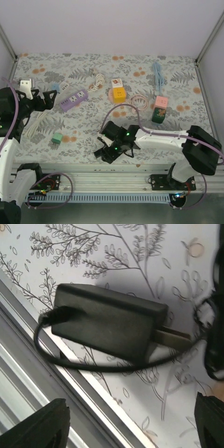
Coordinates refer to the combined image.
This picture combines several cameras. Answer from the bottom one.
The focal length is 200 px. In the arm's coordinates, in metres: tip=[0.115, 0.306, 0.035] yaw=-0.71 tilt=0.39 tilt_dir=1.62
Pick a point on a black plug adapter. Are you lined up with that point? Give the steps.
Black plug adapter: pixel (108, 322)
Where the gripper would land: (150, 384)
Error right in the picture ≈ -0.010 m
Error up in the picture ≈ 0.041 m
Picture right, in the arm's axes = (cos(yaw), sin(yaw)) = (cos(-0.71), sin(-0.71)) = (0.758, -0.652)
Picture up, in the arm's axes = (-sin(yaw), cos(yaw)) = (0.652, 0.758)
Move = error right × picture right + error up × picture up = -0.010 × (0.758, -0.652) + 0.041 × (0.652, 0.758) = (0.019, 0.038) m
Goal = tip + move = (0.115, 0.306) + (0.019, 0.038) = (0.134, 0.344) m
Distance to move = √(0.019² + 0.038²) = 0.042 m
Lined up (within 0.02 m)? 0.042 ≥ 0.02, so no
